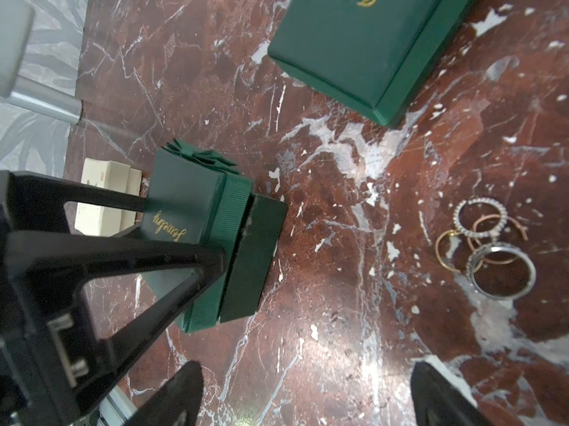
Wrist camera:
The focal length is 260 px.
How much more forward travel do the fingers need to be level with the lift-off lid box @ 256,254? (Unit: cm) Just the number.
8.0
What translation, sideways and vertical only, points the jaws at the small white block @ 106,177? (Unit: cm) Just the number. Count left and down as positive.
(22.1, -0.8)
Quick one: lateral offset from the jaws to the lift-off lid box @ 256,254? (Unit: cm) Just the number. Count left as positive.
3.3
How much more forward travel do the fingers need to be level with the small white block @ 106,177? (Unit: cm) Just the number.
21.0
